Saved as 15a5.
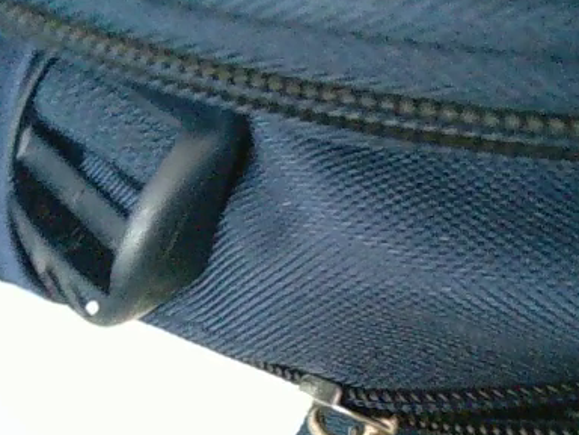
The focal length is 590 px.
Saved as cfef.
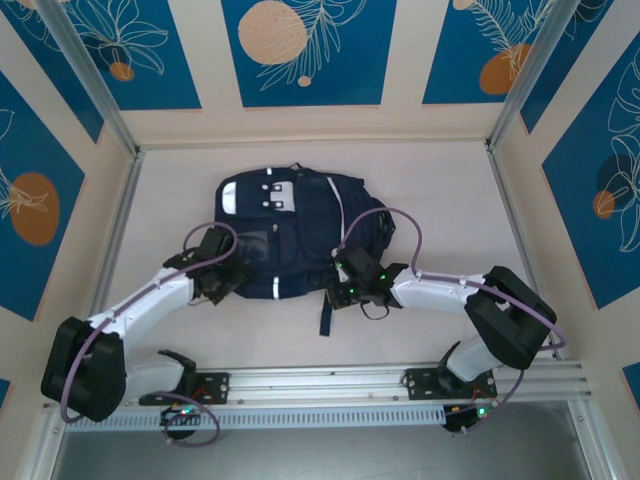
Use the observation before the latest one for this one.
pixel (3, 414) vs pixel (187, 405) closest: pixel (187, 405)
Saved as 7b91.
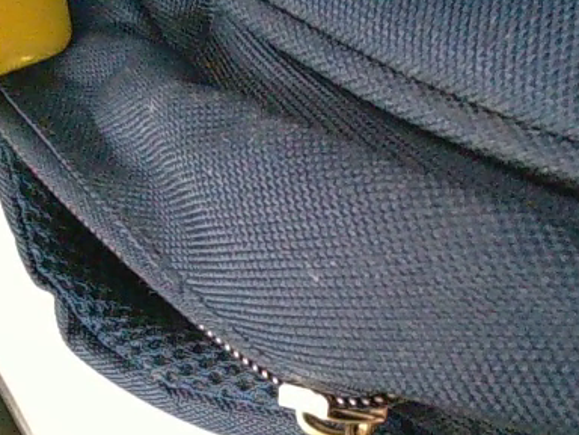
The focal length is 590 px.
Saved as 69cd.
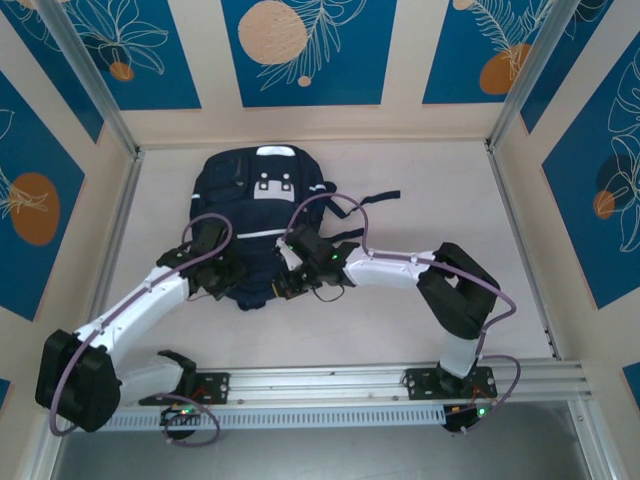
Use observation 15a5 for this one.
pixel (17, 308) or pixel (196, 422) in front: pixel (196, 422)
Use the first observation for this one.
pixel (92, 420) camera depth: 14 cm
